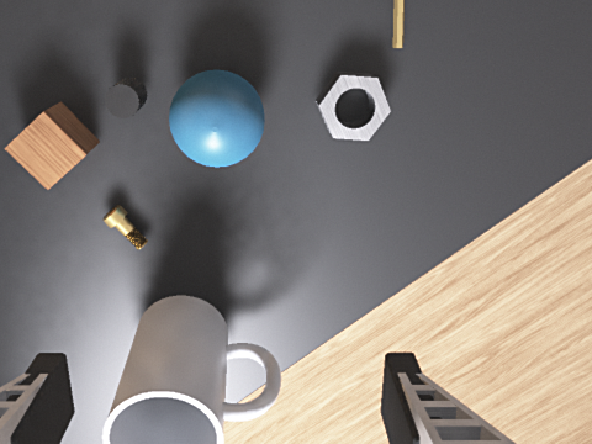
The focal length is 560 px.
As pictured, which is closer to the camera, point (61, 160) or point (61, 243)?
point (61, 160)

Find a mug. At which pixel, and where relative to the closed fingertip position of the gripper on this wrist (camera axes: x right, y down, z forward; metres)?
(186, 370), offset (-0.048, 0.050, 0.200)

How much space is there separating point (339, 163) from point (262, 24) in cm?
10.2

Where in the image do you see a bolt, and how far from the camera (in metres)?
[125, 226], 0.370 metres

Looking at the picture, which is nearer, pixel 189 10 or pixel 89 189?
pixel 189 10

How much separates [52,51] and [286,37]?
0.14 metres

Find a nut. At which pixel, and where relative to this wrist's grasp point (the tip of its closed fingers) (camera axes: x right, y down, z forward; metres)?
[368,119], offset (0.061, -0.102, 0.227)

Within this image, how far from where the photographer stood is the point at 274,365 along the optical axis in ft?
1.22

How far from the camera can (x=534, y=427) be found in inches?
60.72

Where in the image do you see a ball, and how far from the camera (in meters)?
(216, 117), 0.305 meters

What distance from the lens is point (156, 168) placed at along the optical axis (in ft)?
1.21

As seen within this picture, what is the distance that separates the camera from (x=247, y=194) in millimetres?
382

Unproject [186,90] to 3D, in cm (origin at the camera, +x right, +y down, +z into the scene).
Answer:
(-6.1, -7.4, 31.2)

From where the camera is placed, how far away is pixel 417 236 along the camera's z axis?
1.327 feet

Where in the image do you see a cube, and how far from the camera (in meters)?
(52,144), 0.325 meters

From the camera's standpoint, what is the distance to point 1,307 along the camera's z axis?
15.67 inches

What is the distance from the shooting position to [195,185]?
0.38m

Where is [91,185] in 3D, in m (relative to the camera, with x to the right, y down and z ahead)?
(-0.137, -0.024, 0.371)

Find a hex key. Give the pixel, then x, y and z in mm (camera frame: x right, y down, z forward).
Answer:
(398, 22), at (62, -120, 344)

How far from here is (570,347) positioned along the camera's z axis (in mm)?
1454

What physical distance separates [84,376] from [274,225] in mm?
192

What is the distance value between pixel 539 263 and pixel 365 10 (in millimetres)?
1164

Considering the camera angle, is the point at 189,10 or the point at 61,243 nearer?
the point at 189,10
